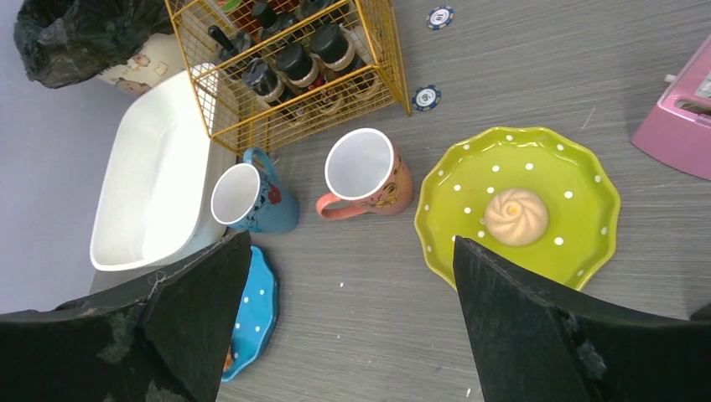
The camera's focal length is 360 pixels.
[request] Seen from the wrist camera, should the robot steer its gripper left or right to approach the dark bottle at column 297, row 64?
[reply] left
[request] If a tag for the gripper must sit beside it facing away from the poker chip at column 428, row 95, should it go on the gripper's left or right side?
[reply] left
